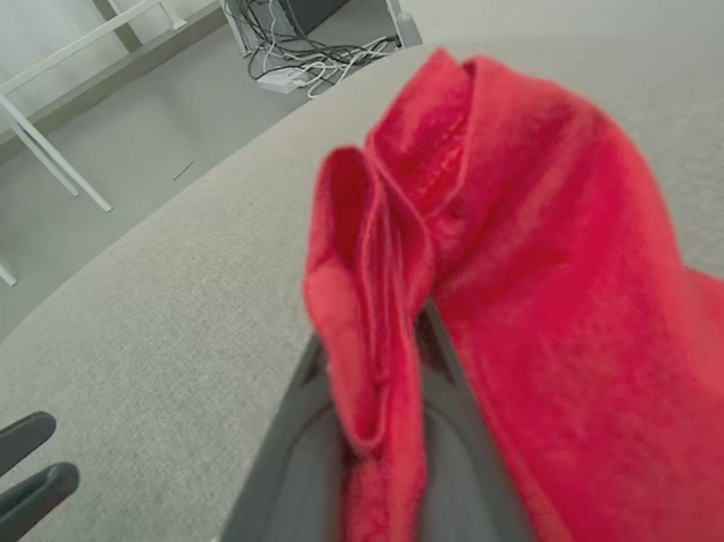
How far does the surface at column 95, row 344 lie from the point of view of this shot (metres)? 0.33 m
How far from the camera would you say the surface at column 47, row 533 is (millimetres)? 233 mm
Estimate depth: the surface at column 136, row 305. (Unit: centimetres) 34 cm
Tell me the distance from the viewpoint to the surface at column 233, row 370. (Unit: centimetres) 26 cm
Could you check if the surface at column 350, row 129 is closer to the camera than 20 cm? no
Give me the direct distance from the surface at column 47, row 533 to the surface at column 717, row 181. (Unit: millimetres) 326 mm
